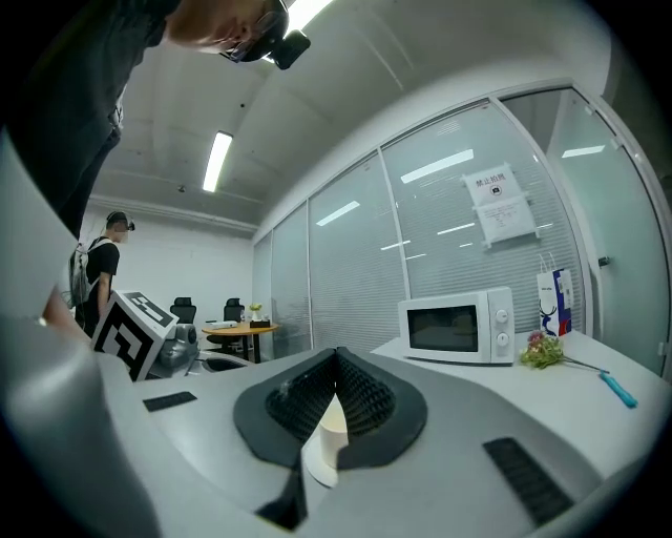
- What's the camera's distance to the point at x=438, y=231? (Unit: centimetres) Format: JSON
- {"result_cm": 88.9}
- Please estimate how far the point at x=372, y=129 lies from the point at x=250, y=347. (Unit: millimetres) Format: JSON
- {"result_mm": 3871}
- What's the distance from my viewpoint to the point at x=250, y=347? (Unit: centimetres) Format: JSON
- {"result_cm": 272.5}
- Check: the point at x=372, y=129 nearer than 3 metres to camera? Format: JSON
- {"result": true}
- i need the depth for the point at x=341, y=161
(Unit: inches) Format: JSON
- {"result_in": 62.1}
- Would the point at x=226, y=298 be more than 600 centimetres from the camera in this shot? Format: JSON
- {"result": false}
